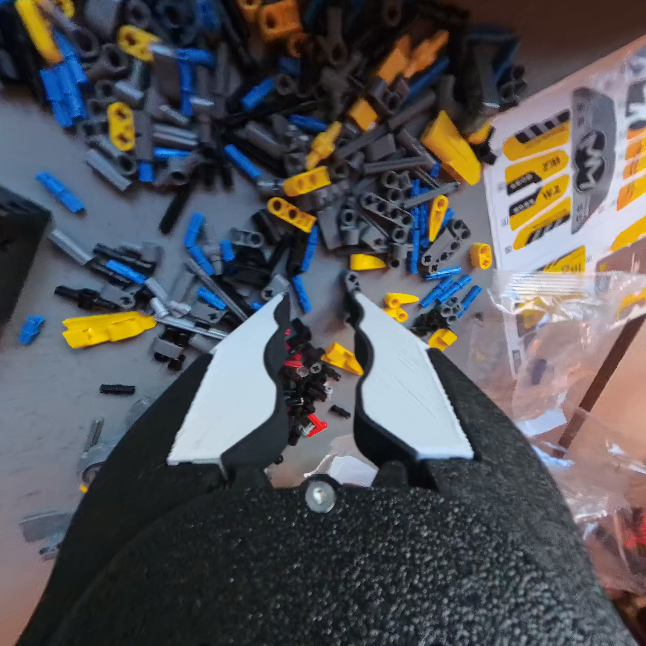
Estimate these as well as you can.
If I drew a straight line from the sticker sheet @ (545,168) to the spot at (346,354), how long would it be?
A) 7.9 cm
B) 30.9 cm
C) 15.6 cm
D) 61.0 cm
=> C)
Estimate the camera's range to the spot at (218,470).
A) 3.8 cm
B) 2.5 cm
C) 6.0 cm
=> C)
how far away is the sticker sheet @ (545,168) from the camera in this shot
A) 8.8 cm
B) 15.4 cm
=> B)
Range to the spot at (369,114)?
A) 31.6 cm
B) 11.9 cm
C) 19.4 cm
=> B)
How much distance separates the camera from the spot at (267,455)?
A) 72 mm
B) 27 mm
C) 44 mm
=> A)
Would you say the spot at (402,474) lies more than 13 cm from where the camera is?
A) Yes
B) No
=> B)
